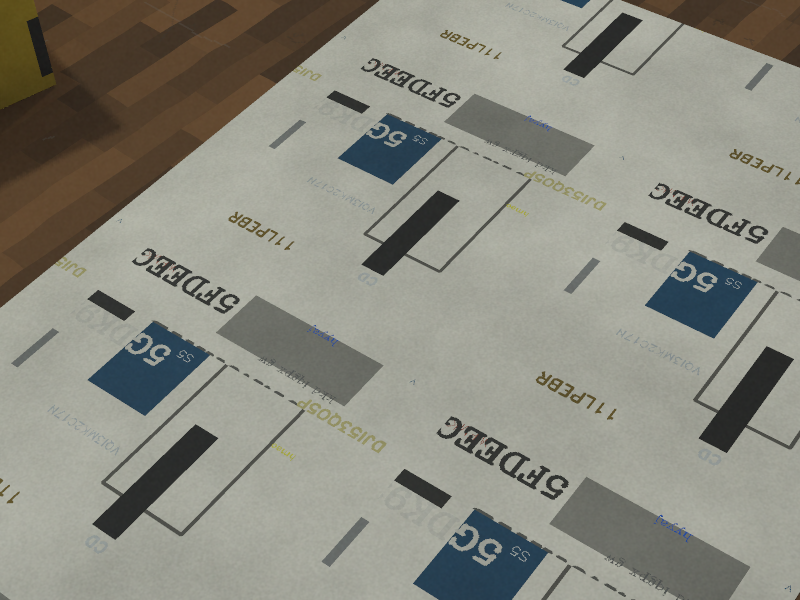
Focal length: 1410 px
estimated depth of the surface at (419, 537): 0.322m
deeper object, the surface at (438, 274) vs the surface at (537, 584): the surface at (438, 274)
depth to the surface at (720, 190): 0.397m
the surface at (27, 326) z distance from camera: 0.371m
